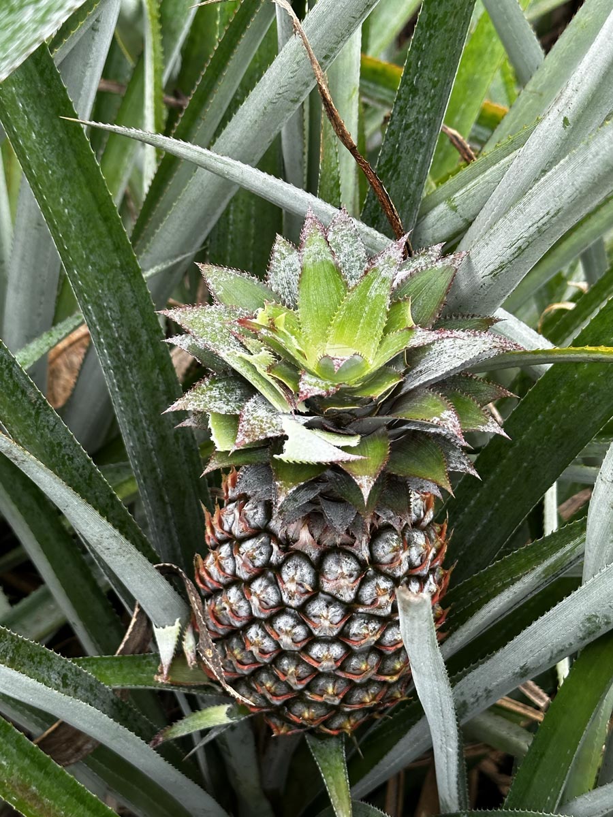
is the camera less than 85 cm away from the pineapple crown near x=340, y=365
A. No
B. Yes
B
